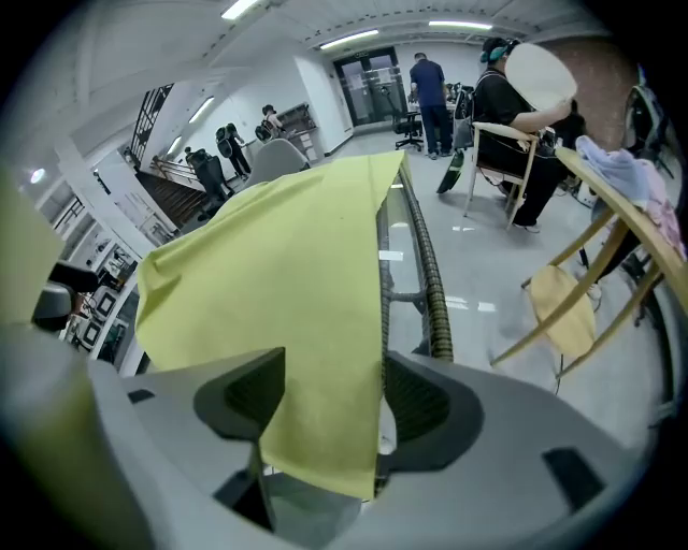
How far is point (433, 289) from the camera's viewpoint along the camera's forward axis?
125 mm

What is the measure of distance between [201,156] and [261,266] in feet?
7.544

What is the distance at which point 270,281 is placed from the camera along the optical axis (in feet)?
0.634

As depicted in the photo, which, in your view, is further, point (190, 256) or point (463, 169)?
point (463, 169)

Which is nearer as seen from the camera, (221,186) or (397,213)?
(397,213)

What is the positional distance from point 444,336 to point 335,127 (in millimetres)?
4938

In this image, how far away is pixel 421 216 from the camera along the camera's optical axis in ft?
0.614

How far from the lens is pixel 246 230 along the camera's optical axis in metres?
0.317

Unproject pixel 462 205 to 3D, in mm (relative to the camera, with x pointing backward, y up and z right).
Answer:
(-1084, 573, 1074)

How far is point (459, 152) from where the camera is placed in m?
0.810

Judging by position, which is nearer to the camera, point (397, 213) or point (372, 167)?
point (397, 213)

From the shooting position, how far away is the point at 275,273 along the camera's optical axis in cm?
19.9

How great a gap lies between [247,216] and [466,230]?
1.283m

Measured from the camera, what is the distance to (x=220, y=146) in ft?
8.488

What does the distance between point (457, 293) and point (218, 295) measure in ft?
3.160

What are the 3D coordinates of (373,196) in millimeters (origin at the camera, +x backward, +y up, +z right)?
(-232, 121, 61)

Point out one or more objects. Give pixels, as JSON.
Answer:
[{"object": "cloth", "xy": [313, 356]}]

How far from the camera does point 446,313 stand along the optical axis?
11.1 cm
